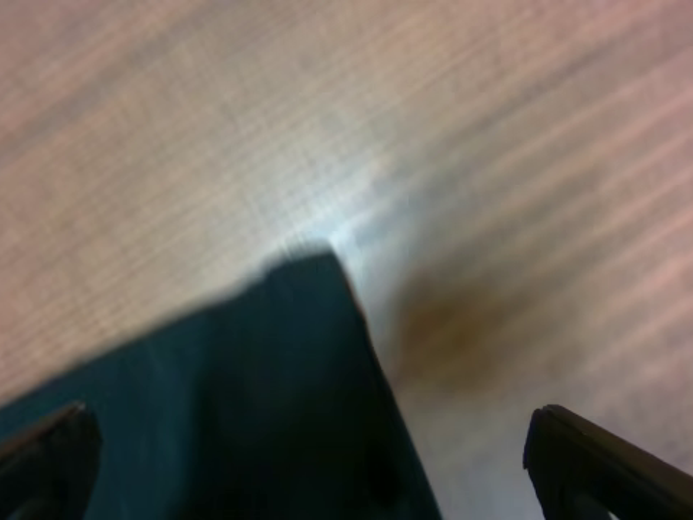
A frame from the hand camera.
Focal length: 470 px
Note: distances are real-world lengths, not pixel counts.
the point at (88, 309)–the point at (46, 140) distance:
6.3 centimetres.
the point at (88, 309) z-depth:
15.4 centimetres.
the point at (270, 166) to the point at (165, 392) dist:
8.1 centimetres.
camera range to the point at (416, 275):
14.4 centimetres.
the point at (165, 392) camera depth:
15.0 centimetres.
Distance (the point at (308, 288), the point at (416, 275)):
3.4 centimetres.
